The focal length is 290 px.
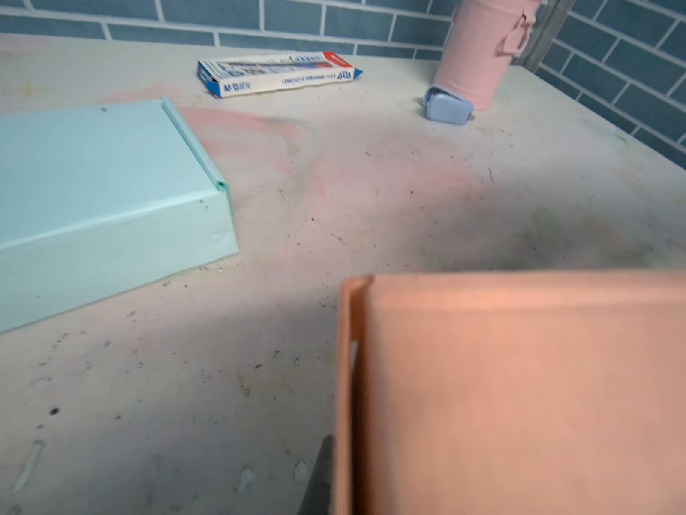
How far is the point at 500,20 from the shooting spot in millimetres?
364

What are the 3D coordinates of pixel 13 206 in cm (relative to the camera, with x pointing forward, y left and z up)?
(13.4, 14.9, 2.2)

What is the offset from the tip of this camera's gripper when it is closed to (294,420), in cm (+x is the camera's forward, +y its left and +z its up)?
(4.5, 2.3, -1.6)

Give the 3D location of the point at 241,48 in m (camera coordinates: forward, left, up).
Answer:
(0.409, 0.136, 0.258)

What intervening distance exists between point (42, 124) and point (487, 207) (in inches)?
13.05

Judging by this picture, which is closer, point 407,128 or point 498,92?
point 407,128

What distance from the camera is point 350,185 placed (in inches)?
10.33

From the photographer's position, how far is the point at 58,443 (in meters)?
0.114

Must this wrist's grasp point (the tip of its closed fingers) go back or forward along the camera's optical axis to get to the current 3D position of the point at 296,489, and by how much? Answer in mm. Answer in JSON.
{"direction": "forward", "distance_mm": 28}

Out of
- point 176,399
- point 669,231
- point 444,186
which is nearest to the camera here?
point 176,399

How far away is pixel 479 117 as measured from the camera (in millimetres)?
420

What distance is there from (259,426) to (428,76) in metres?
0.523

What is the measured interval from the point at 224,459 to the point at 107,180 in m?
0.142

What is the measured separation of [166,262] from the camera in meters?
0.166

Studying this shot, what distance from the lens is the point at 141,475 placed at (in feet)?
0.368

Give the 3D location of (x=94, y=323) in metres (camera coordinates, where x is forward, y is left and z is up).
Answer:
(0.148, 0.128, -0.032)

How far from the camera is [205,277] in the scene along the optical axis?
0.176 m

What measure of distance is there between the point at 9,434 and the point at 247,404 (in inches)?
3.67

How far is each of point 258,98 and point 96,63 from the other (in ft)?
0.532

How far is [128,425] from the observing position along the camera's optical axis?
122 mm

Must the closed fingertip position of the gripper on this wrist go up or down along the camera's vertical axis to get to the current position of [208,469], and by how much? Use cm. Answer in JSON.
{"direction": "down", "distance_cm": 2.6}

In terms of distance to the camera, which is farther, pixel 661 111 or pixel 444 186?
pixel 661 111

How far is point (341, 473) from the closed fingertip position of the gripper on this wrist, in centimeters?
2.7

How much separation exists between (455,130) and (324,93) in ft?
0.558

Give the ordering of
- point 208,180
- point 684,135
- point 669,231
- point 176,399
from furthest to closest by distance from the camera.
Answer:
point 684,135 > point 669,231 > point 208,180 > point 176,399

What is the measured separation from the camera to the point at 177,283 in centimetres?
17.0

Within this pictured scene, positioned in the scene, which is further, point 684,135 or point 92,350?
point 684,135
